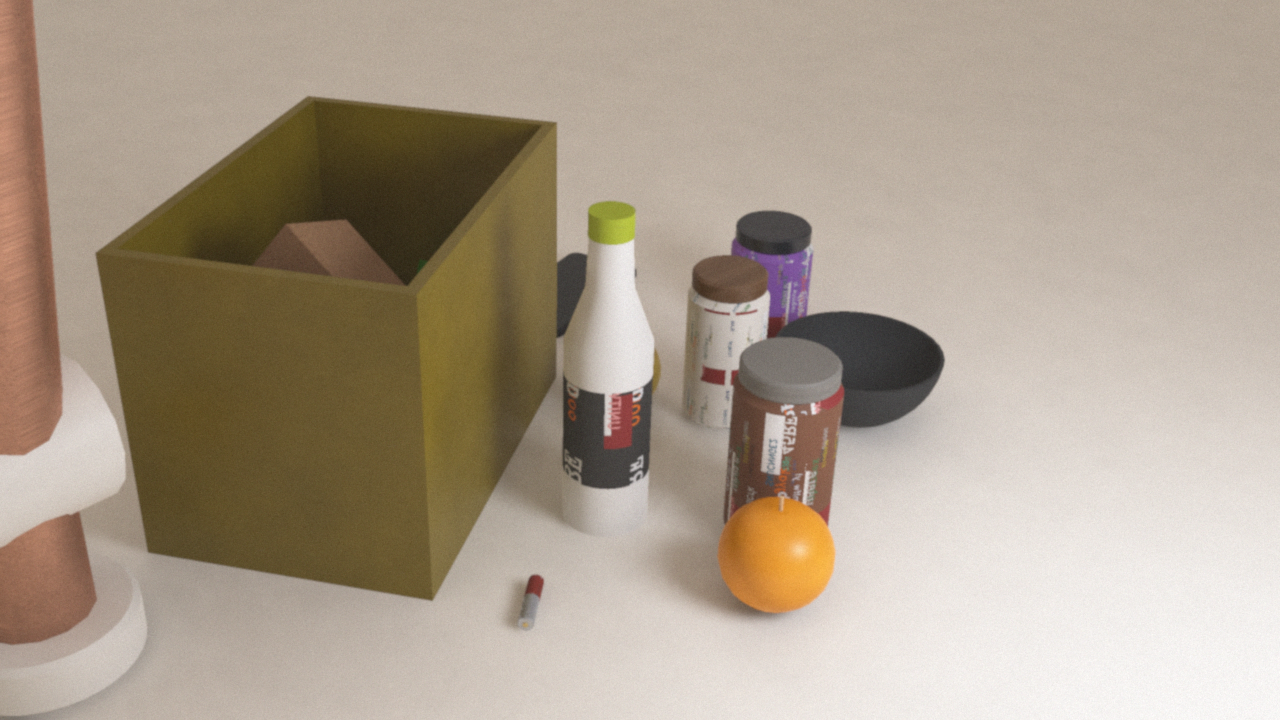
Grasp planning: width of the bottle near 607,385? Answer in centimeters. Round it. about 6 cm
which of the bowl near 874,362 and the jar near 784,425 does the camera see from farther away the bowl
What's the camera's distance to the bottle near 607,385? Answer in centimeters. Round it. about 90 cm
